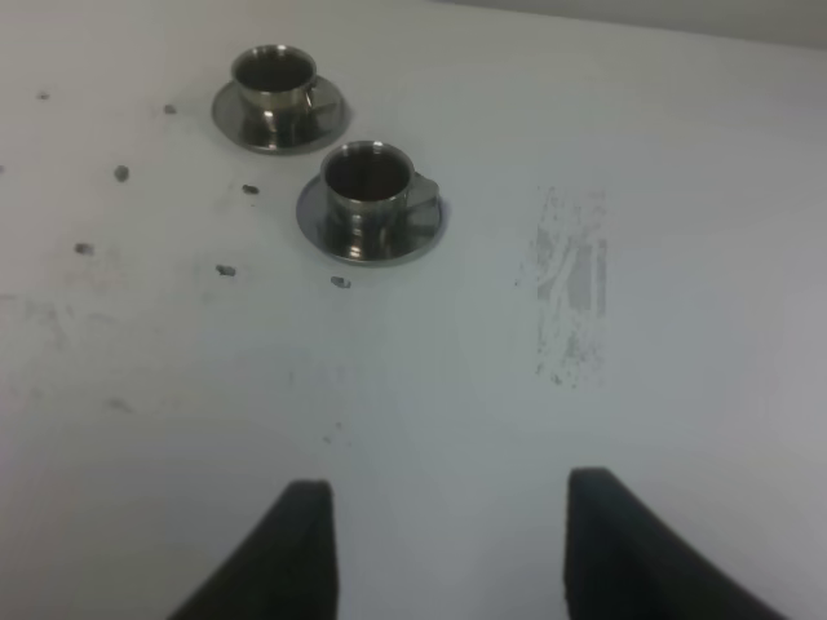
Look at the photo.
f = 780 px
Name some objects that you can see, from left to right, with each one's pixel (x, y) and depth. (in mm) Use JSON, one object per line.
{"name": "metal cup", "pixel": [274, 84], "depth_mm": 560}
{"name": "metal saucer", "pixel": [326, 122], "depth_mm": 566}
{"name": "metal cup", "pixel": [367, 184], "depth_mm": 493}
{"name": "metal saucer", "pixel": [420, 226], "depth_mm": 500}

